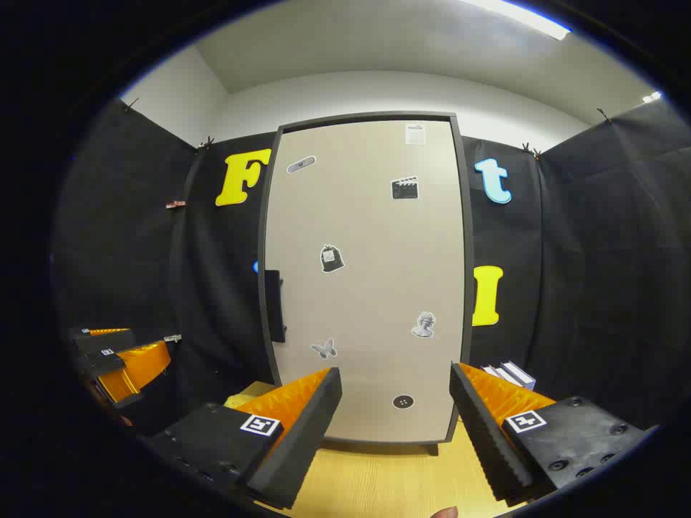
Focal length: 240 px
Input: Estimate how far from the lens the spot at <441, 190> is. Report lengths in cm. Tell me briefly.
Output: 35.0 cm from the camera.
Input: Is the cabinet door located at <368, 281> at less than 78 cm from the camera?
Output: yes
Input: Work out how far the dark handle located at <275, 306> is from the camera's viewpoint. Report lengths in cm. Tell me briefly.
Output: 40.6 cm from the camera.
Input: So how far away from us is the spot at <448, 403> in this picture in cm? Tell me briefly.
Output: Its depth is about 33.4 cm.
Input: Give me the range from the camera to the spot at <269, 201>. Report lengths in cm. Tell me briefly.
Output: Looks like 43.0 cm.
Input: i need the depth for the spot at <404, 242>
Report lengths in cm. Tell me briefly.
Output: The depth is 36.5 cm.
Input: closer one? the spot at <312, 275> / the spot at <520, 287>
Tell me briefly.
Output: That would be the spot at <312, 275>.
